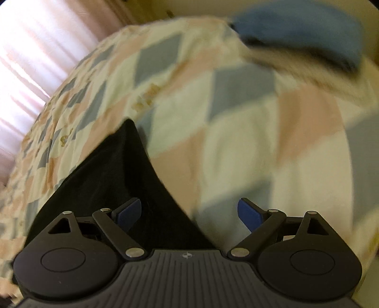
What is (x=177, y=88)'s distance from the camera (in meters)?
0.36

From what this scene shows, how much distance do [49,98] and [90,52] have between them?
746 millimetres

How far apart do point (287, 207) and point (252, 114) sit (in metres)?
0.15

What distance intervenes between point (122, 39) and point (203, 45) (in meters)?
0.56

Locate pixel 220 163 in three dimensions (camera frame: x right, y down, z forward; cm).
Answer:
(4.7, 0.4, 25.5)

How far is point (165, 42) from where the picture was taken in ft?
1.40

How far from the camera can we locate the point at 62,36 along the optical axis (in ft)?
3.29

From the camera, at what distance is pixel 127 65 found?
44.2cm

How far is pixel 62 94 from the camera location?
2.428 feet

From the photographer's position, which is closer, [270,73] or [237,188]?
[237,188]

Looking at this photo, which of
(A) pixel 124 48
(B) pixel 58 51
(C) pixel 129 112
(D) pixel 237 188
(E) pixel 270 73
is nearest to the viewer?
(D) pixel 237 188

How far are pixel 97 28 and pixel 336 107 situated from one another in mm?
1914

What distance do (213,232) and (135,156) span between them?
0.17 meters

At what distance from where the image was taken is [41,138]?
0.65 meters

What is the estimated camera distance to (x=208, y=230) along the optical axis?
22.0 centimetres

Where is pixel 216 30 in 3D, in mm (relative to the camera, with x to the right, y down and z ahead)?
(87, -383, 416)

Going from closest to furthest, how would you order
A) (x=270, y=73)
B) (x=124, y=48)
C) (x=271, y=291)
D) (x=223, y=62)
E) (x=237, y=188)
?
(x=271, y=291), (x=237, y=188), (x=270, y=73), (x=223, y=62), (x=124, y=48)

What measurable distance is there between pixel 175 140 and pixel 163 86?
16.7 centimetres

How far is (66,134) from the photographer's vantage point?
0.52 meters

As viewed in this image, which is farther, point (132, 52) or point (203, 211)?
point (132, 52)

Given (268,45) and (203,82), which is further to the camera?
(203,82)

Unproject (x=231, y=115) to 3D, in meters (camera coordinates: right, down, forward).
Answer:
(0.070, -0.073, 0.272)

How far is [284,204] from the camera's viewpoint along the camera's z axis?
197mm
